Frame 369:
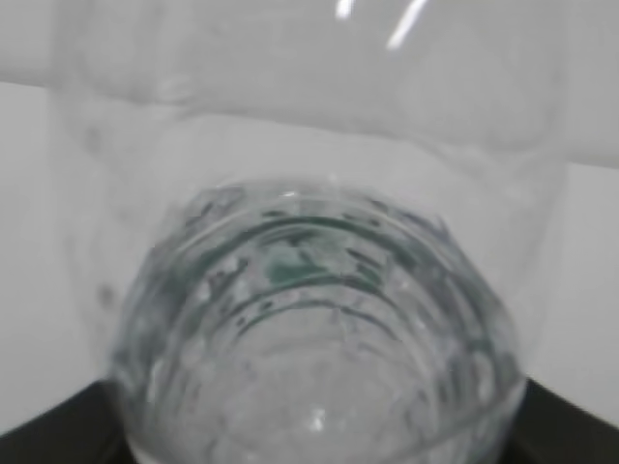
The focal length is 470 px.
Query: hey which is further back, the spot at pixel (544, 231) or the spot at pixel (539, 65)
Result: spot at pixel (539, 65)
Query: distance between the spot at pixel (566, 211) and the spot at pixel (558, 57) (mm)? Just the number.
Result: 118
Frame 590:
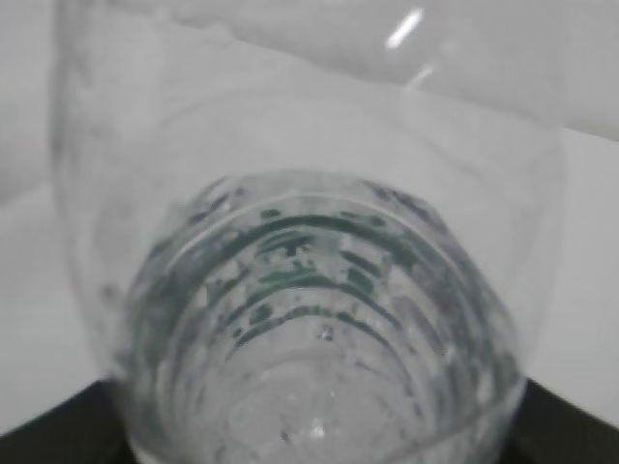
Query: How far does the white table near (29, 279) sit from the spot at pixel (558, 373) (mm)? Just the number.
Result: 255
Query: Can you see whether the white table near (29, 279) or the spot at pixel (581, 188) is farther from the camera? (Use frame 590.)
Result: spot at pixel (581, 188)
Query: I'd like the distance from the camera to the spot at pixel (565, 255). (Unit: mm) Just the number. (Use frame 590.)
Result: 279
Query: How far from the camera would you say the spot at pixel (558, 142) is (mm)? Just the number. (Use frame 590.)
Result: 381
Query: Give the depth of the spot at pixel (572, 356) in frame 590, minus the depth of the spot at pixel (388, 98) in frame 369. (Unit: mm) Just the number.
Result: -170
